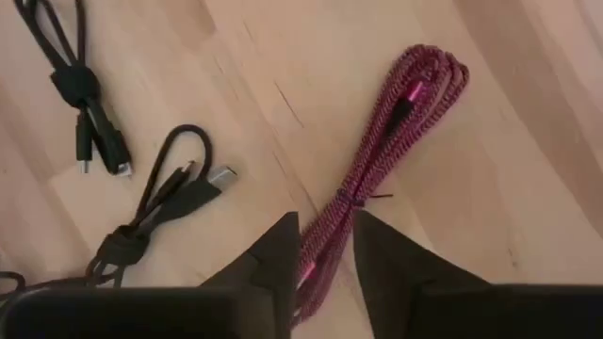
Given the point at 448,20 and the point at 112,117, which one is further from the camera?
the point at 112,117

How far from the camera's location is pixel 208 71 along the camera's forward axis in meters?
0.165

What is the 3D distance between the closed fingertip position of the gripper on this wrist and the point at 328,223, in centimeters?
5.3

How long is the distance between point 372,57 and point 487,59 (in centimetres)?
5.7

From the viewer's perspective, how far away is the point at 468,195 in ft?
0.527

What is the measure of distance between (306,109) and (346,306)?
11.3 cm

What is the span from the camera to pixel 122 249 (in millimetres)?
168

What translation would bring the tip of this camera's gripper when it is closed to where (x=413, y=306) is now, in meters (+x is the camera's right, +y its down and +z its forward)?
(0.013, 0.009, -0.047)

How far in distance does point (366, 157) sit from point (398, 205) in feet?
0.109

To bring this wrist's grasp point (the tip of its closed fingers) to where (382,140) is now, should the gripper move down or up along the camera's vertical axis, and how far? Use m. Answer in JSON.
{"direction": "up", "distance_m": 0.034}

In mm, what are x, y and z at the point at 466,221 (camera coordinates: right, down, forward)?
(90, 27, 162)

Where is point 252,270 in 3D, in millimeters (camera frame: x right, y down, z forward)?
(-10, 21, 63)

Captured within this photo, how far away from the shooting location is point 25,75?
17.5cm

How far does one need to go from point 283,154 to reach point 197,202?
54 millimetres

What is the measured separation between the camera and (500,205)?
0.524 feet

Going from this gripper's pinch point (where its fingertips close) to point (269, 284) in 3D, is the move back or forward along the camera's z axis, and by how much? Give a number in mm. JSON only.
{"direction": "back", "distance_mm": 52}

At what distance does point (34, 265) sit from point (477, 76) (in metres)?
0.279

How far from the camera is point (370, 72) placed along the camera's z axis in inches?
6.23

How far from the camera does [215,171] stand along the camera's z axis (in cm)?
16.9

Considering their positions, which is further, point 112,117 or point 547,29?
point 112,117

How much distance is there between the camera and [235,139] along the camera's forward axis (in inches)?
6.62

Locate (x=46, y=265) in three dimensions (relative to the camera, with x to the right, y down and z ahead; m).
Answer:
(-0.156, 0.058, 0.187)

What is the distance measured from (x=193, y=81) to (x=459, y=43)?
0.140 metres

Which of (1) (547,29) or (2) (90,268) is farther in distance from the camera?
(2) (90,268)

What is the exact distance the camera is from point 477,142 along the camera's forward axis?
157mm
